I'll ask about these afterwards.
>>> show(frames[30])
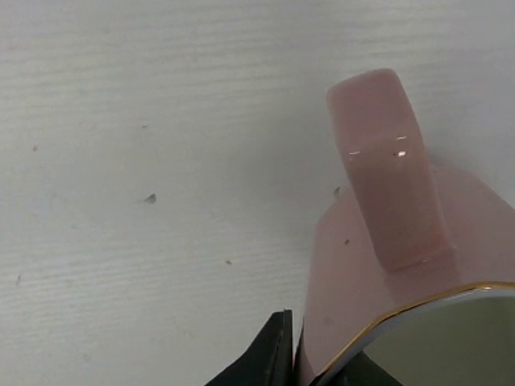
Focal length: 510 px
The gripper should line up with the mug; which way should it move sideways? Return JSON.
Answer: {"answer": "right"}
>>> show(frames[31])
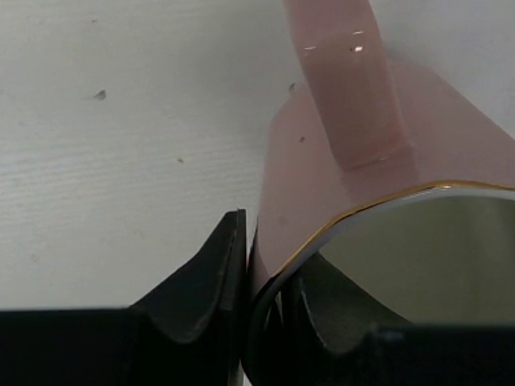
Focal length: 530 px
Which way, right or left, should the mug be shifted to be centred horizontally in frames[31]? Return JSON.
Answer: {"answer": "left"}
